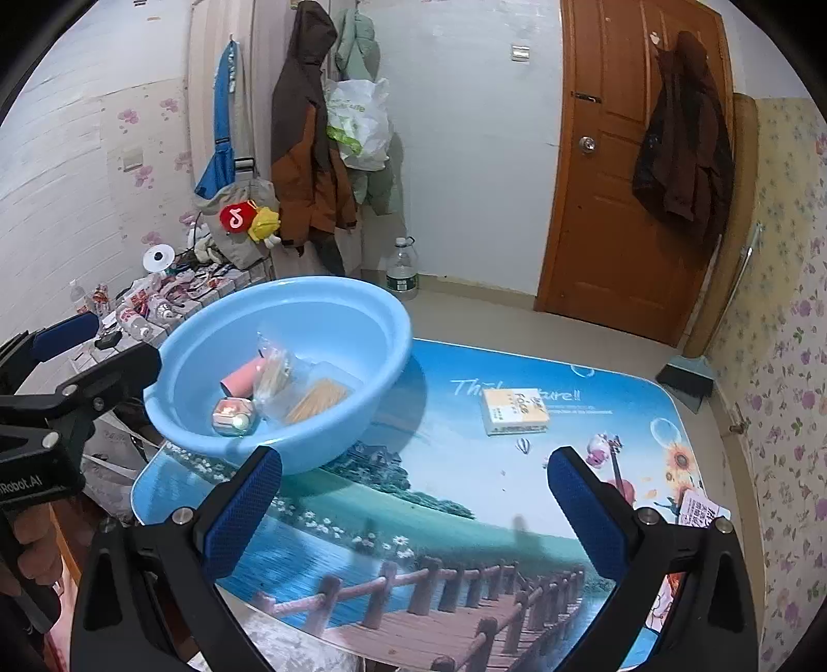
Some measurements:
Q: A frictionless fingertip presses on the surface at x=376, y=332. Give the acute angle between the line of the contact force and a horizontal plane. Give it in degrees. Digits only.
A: 25
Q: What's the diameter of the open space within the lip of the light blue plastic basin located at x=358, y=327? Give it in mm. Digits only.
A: 244
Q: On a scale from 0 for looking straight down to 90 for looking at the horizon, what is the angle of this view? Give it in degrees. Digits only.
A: 57
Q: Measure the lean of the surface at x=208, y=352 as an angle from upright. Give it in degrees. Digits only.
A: 19
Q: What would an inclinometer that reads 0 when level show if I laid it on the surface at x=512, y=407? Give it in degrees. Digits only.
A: 1
